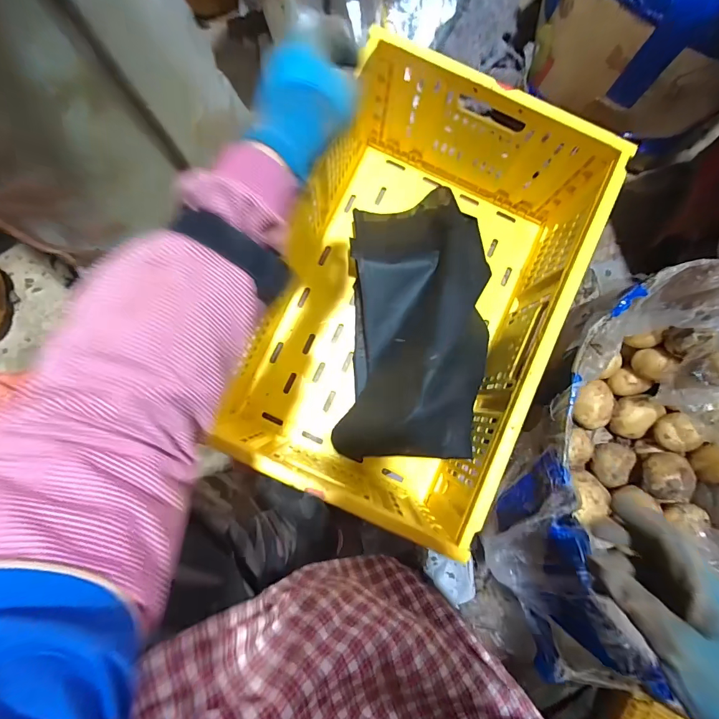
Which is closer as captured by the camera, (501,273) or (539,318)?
(539,318)

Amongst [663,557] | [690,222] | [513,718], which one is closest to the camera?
[663,557]

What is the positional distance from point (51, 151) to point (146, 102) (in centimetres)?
9.3

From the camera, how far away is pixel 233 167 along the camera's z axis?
259 millimetres

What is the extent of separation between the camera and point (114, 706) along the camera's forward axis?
14.1cm

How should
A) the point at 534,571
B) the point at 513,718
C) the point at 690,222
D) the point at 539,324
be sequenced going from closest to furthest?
the point at 513,718 → the point at 534,571 → the point at 539,324 → the point at 690,222

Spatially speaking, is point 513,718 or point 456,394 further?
point 456,394

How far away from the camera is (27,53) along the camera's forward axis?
277 mm

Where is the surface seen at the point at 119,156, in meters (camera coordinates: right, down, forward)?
(-0.229, -0.194, 0.364)

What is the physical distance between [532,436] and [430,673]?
0.949ft

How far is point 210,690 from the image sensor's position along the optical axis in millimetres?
255

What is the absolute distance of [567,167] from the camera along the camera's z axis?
57.1 centimetres

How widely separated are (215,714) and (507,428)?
1.258 ft

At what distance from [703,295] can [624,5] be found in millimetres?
411

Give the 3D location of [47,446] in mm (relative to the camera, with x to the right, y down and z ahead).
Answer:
(-146, 41, 178)

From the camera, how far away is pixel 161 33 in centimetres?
35.1

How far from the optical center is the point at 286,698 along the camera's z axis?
0.261m

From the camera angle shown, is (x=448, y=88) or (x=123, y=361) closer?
(x=123, y=361)

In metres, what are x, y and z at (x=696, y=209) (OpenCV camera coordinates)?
(0.547, -0.244, 0.619)

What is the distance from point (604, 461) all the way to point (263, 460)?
1.804ft

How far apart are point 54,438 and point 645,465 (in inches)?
28.63

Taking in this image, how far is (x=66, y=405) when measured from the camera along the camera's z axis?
0.627 ft

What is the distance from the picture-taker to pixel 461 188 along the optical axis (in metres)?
0.707
